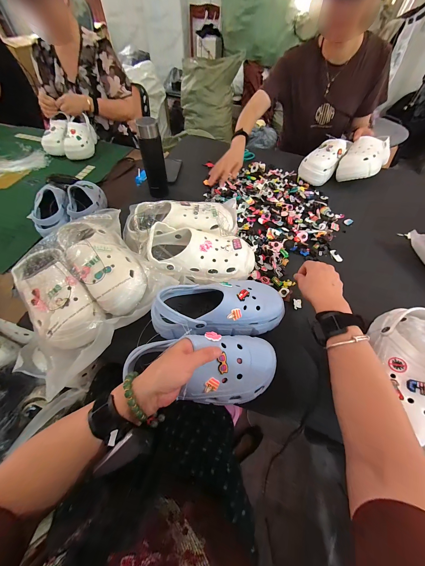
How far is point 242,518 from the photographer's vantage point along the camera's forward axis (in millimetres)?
398

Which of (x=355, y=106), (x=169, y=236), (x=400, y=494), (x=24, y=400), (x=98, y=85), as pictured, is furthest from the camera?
(x=98, y=85)

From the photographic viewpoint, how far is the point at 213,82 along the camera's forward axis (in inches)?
70.84

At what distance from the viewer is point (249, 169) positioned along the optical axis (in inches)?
31.59

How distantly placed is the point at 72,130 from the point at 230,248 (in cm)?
104.9

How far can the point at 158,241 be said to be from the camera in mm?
495

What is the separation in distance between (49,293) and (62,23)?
135.5cm

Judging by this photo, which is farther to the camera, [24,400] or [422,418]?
[24,400]

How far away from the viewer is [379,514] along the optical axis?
0.21 m

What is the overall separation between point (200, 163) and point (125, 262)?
1.856 feet

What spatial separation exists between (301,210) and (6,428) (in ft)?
3.50

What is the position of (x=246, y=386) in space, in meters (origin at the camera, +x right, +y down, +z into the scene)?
(0.055, 0.168, 0.337)

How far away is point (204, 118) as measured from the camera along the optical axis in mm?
2005

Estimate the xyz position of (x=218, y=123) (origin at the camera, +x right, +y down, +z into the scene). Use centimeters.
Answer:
(5.8, -162.7, 212.1)

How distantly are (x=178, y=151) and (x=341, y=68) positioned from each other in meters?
0.64

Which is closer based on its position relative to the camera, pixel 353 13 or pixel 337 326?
pixel 337 326

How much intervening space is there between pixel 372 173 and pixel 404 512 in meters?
0.85

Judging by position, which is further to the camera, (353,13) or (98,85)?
(98,85)

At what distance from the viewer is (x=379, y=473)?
23.0cm

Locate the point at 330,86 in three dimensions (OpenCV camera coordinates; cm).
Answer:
(43.9, -73.5, 77.5)

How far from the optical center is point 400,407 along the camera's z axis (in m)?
0.26

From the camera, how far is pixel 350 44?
694mm

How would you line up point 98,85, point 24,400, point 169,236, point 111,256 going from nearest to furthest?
point 111,256, point 169,236, point 24,400, point 98,85
